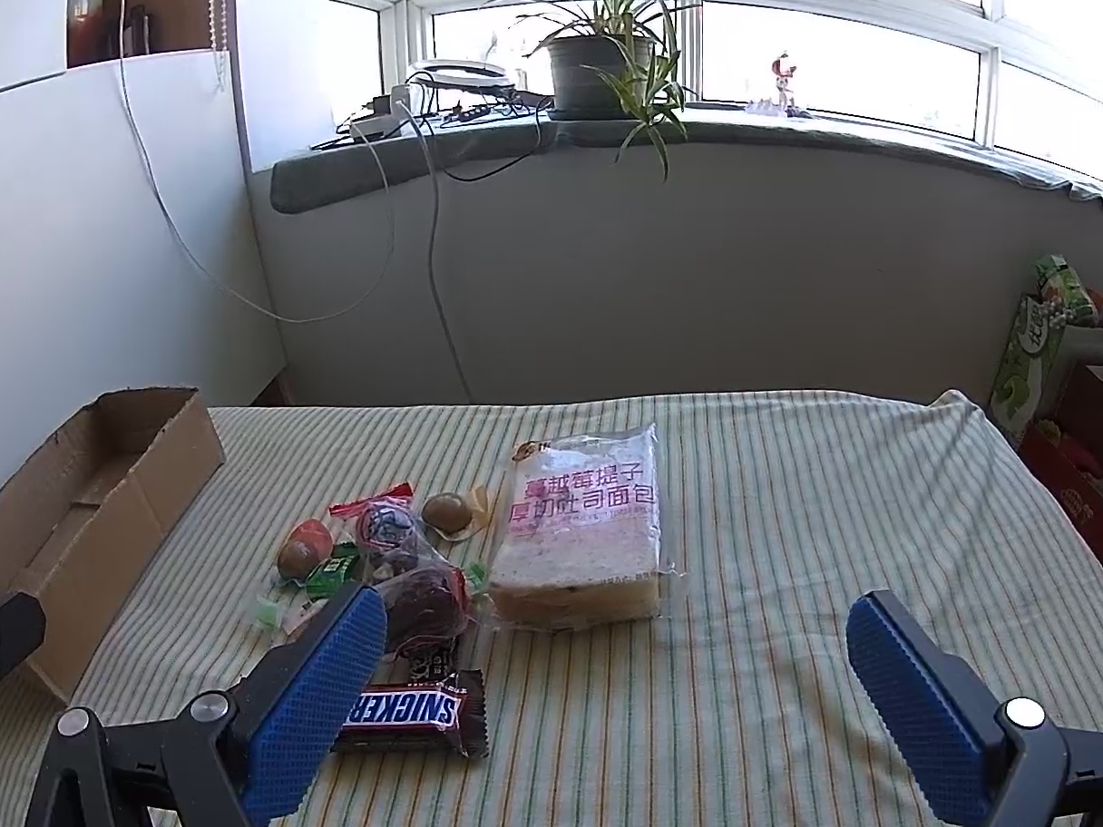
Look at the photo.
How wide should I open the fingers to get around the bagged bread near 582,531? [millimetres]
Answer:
82 millimetres
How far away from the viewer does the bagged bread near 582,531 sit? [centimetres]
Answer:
26.2 centimetres
